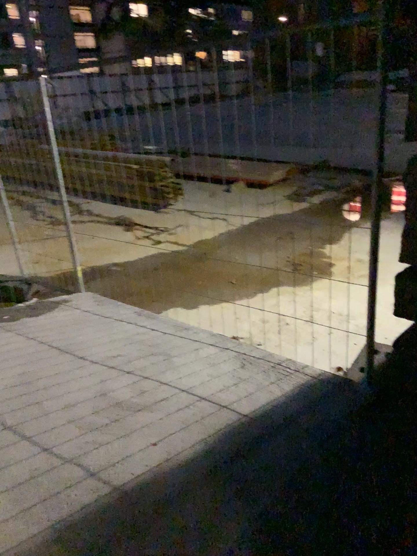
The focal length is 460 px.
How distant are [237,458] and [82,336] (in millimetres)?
1589

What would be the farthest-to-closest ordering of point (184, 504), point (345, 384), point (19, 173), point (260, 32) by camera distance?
point (19, 173), point (345, 384), point (260, 32), point (184, 504)

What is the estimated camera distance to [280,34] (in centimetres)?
209

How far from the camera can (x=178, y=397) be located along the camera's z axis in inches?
93.9

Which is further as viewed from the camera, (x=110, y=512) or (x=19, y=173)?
(x=19, y=173)

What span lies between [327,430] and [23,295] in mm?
2997

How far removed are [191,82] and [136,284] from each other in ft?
7.71

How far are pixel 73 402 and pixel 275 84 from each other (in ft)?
6.26

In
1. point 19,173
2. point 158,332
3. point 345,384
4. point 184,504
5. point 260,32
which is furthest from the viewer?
point 19,173

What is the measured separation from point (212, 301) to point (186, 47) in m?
2.07

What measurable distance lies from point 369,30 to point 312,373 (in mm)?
1624

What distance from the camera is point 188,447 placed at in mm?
2027

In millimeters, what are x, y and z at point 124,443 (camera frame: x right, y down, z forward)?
(-382, 781, 2102)

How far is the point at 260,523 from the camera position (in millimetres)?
1629

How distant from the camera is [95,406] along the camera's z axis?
7.85 ft

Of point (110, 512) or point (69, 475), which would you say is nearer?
point (110, 512)

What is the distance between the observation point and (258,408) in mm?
2219

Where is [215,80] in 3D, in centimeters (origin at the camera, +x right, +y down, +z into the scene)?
(4, -100, 241)

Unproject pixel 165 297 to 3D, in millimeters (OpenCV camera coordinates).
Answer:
(-384, 232, 4168)

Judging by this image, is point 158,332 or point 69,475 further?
point 158,332

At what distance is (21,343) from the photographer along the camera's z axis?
3158 millimetres

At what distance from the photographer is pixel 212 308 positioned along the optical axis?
380 centimetres

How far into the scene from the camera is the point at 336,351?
3.09 m
